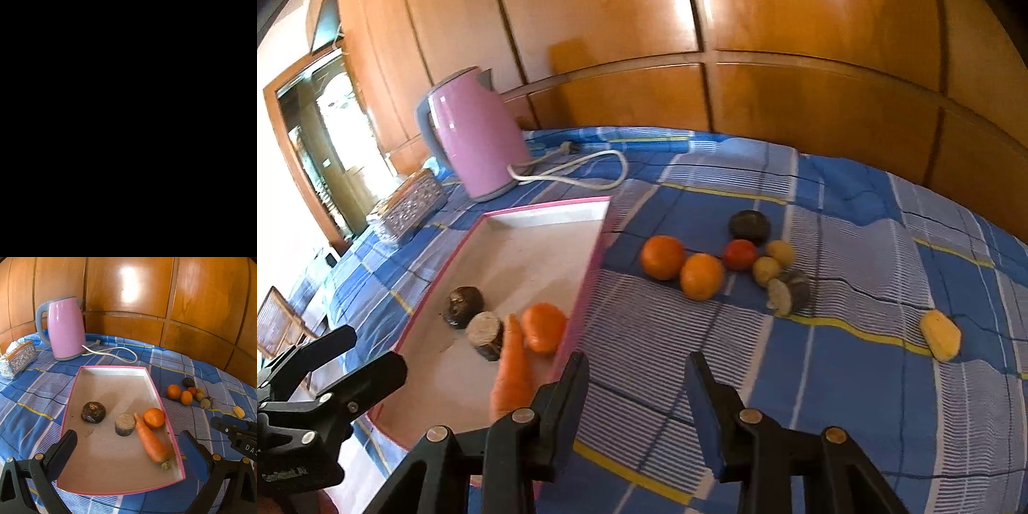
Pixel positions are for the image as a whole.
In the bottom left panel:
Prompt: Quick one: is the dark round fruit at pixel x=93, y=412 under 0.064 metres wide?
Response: yes

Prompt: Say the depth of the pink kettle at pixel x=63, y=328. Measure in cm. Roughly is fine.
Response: 33 centimetres.

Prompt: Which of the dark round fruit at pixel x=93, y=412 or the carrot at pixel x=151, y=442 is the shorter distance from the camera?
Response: The carrot is closer to the camera.

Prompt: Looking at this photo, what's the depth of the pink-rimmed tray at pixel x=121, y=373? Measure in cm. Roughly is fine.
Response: 35 centimetres or so.

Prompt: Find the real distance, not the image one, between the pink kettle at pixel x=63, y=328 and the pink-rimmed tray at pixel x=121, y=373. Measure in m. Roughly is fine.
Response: It comes to 0.26 metres.

